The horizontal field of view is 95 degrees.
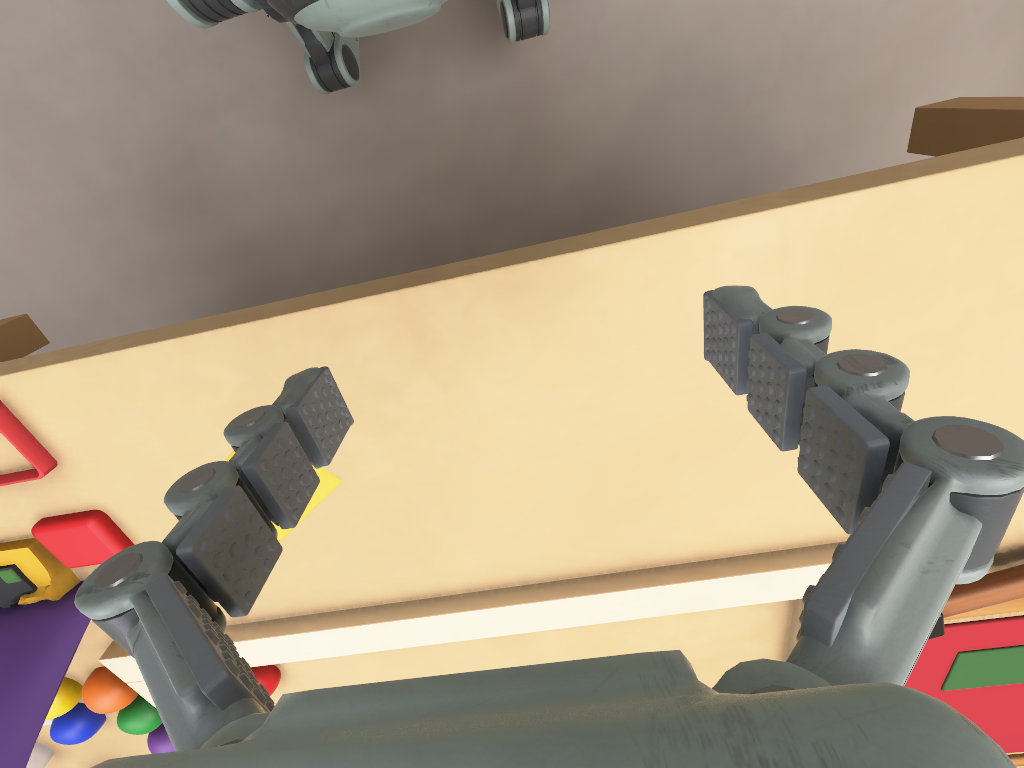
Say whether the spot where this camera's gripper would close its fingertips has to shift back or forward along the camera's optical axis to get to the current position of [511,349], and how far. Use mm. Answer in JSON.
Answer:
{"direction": "forward", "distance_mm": 203}

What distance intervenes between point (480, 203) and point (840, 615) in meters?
1.037

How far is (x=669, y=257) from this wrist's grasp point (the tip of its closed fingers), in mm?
212

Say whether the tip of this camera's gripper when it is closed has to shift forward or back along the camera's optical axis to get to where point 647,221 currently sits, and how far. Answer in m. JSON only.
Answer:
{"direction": "forward", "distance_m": 0.188}

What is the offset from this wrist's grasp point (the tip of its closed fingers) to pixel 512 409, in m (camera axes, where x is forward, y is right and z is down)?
(0.231, 0.000, 0.028)

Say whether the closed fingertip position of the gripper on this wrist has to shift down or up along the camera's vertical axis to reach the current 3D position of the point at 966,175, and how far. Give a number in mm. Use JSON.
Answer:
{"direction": "up", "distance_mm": 121}

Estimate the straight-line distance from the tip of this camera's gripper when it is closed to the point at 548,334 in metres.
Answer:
0.200

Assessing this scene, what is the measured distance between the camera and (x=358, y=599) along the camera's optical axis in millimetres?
509

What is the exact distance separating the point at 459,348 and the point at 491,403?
0.177 feet

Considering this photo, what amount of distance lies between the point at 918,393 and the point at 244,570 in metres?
0.465

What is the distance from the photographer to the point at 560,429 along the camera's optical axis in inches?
15.37

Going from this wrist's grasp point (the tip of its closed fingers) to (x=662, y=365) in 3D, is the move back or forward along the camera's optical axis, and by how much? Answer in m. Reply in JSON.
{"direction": "forward", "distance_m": 0.209}

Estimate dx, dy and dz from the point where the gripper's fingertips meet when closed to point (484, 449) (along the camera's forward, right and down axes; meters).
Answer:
(0.252, -0.024, 0.063)

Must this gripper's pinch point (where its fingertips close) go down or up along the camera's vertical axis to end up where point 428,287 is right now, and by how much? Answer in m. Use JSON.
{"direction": "up", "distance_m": 0.060}

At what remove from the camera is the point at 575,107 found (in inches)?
35.83

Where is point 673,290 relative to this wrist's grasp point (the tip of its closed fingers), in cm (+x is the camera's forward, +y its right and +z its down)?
(17.9, 11.1, -5.8)

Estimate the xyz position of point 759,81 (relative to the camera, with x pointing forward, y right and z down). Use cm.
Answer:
(88.7, 46.5, -56.8)

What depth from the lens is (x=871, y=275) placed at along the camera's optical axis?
322 millimetres

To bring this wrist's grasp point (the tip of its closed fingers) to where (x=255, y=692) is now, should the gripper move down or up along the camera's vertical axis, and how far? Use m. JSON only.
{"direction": "down", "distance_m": 0.055}

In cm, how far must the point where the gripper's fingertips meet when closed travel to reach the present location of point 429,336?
20.9
